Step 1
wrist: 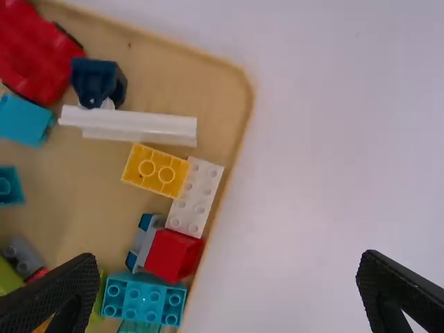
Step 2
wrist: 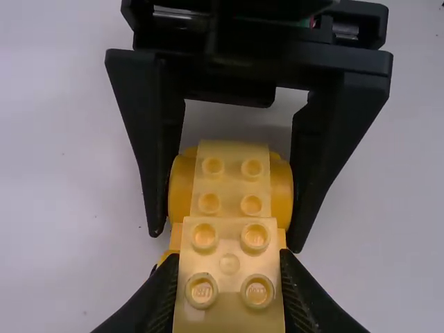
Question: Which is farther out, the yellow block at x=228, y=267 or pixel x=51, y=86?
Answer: Pixel x=51, y=86.

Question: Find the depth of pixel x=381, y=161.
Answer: Approx. 16.8 centimetres.

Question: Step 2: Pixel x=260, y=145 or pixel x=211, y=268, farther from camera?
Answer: Pixel x=260, y=145.

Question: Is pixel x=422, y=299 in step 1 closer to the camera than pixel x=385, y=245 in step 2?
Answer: Yes.

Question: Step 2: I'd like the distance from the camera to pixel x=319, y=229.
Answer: Approx. 14.5 centimetres.

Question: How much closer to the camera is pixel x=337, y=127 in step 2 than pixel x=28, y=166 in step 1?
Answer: 13.2 centimetres.

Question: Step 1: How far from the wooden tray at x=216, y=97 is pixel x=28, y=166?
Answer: Approx. 17.4 centimetres.

